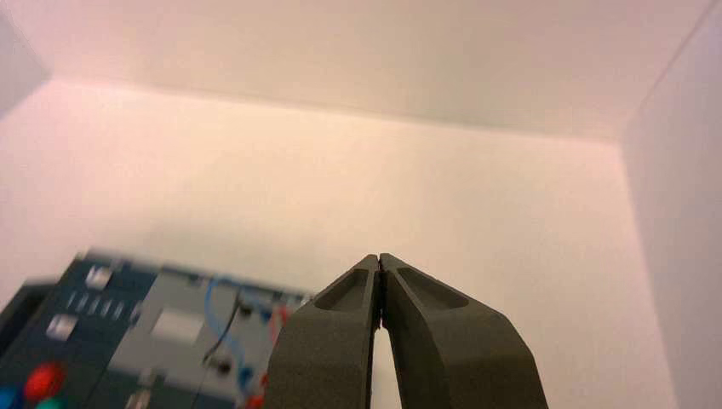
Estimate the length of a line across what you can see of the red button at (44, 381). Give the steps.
Real size ≈ 3.1 cm
Edges: (30, 375), (59, 389)
Size in pixels = sqrt((59 - 30)^2 + (389 - 375)^2) = 32 px
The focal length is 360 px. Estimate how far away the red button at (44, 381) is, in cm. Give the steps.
Depth = focal length * real size / size in pixels = 360 * 3.1 / 32 = 34.9 cm
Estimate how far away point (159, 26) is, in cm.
60.8
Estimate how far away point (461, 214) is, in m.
0.524
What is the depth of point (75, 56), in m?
0.712
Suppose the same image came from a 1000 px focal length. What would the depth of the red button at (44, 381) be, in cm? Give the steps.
Depth = focal length * real size / size in pixels = 1000 * 3.1 / 32 = 96.9 cm
